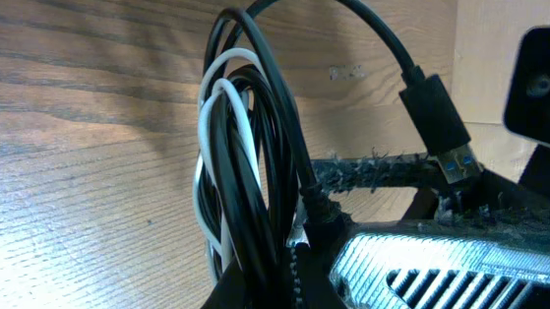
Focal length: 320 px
Between the spot at (450,238) and the spot at (144,126), the lens is nearest to the spot at (450,238).
Between the spot at (143,293) and the spot at (379,243), the lens is nearest to the spot at (379,243).
A straight line from the spot at (143,293) to the spot at (530,300) would be 21.3 cm long.
From the spot at (354,254) to the spot at (450,238) it is 2.5 cm.
The depth of the spot at (354,254) is 8.1 cm.
Seen from the camera, the spot at (455,290) lies at a depth of 8.5 cm.
